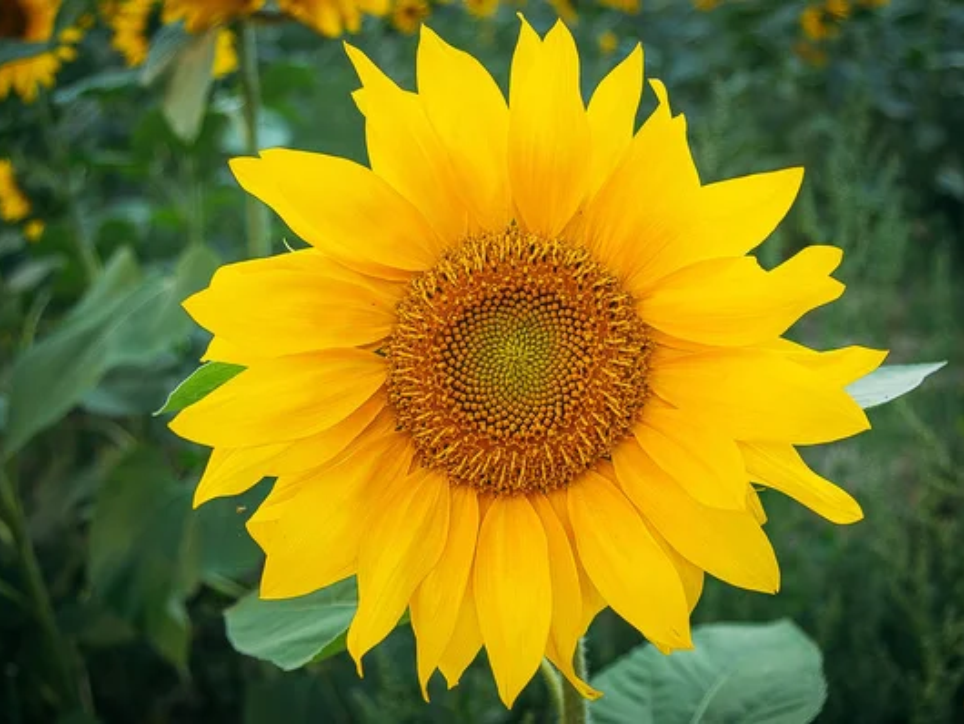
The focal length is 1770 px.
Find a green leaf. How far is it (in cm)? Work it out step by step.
Location: (146, 552)
Opposite edges: (131, 453), (180, 672)
Size in pixels = sqrt((180 - 131)^2 + (672 - 453)^2) = 224 px
Physical size ≈ 10.3 cm
Depth = focal length * physical size / size in pixels = 1770 * 10.3 / 224 = 81.4 cm
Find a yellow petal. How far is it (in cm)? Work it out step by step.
Location: (757, 397)
Opposite edges: (650, 373), (868, 422)
Size in pixels = sqrt((868 - 650)^2 + (422 - 373)^2) = 223 px
Physical size ≈ 6.5 cm
Depth = focal length * physical size / size in pixels = 1770 * 6.5 / 223 = 51.6 cm
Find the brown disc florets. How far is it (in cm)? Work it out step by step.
Location: (517, 362)
Opposite edges: (430, 466), (599, 264)
Size in pixels = sqrt((599 - 430)^2 + (466 - 264)^2) = 263 px
Physical size ≈ 8.3 cm
Depth = focal length * physical size / size in pixels = 1770 * 8.3 / 263 = 55.9 cm
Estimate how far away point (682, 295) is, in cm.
53.2
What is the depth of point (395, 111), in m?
0.528
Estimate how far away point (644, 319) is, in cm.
54.7
